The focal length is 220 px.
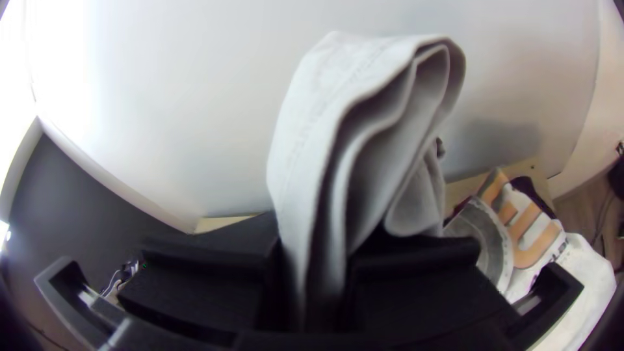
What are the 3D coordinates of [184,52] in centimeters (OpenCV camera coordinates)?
(-21.0, -15.7, 29.7)

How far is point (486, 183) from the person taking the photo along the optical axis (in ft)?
0.646

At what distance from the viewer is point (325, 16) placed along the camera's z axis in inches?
9.65

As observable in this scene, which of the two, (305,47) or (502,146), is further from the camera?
(502,146)

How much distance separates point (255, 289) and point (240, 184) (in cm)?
61.5

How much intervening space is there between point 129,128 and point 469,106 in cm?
81.3

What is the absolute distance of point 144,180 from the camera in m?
0.750

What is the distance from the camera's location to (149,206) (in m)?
1.264

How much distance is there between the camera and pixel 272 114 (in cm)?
39.0

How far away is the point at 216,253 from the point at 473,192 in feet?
1.451

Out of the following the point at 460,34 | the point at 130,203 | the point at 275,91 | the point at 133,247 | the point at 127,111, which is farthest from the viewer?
the point at 130,203

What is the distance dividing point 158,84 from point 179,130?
0.134 metres

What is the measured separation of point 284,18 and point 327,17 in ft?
0.181

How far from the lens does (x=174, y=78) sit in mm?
338

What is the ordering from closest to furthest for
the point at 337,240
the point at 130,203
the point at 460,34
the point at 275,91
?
1. the point at 337,240
2. the point at 460,34
3. the point at 275,91
4. the point at 130,203

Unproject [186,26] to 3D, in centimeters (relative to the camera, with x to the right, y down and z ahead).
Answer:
(-19.0, -18.4, 26.0)

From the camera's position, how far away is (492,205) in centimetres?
17.6

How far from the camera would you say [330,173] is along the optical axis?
0.195 feet

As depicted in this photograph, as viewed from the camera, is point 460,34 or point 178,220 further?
point 178,220

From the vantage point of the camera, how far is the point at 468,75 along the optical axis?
0.887 feet

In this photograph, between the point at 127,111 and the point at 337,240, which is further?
the point at 127,111

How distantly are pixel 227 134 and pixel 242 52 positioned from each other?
0.672 ft

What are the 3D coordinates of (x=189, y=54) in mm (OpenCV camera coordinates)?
(-200, -154, 299)
